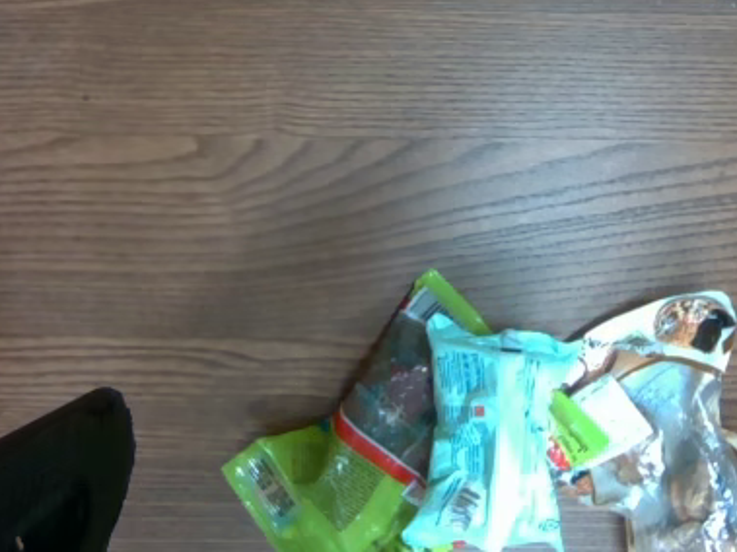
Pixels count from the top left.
Along the approach direction, how far is the packet at (325,481) past the fingertips?

6.5 in in the pointing direction.

I need to line up with the packet at (325,481). How far sideways?

Something like 2.7 in left.

Self-check: in my camera frame, up or down to aim at the packet at (325,481)?

Down, toward the packet at (325,481).

